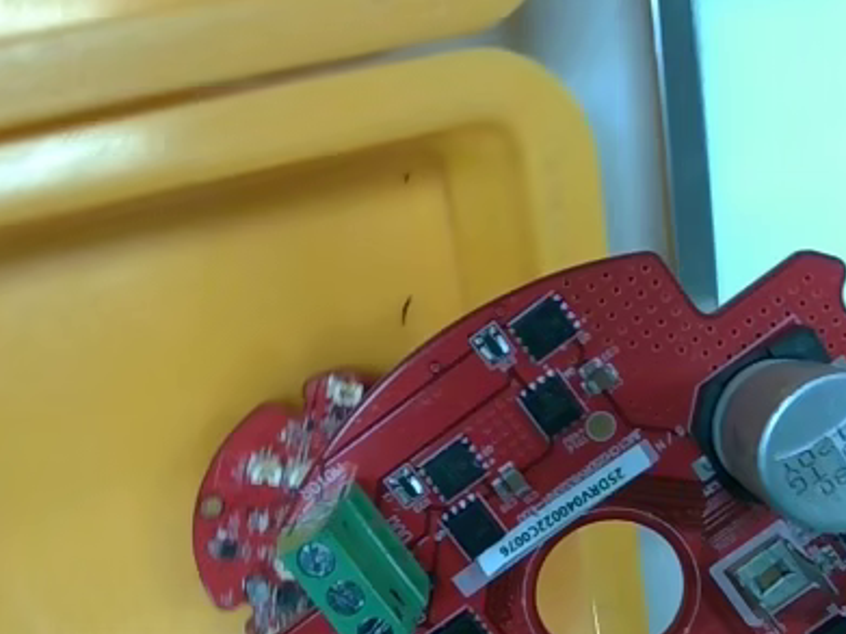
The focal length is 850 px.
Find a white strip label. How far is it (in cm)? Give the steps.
Position in the image: (580, 498)
Edge pixels: (457, 584), (649, 449)
Size in pixels = √((649 − 457)² + (584 − 449)²) = 235 px
Actual size ≈ 3.0 cm
Depth = focal length × actual size / size in pixels = 850 × 3.0 / 235 = 10.9 cm
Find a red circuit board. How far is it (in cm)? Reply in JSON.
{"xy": [656, 353], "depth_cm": 10.5}
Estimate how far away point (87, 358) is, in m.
0.24
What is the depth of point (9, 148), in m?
0.16
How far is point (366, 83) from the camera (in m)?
0.17
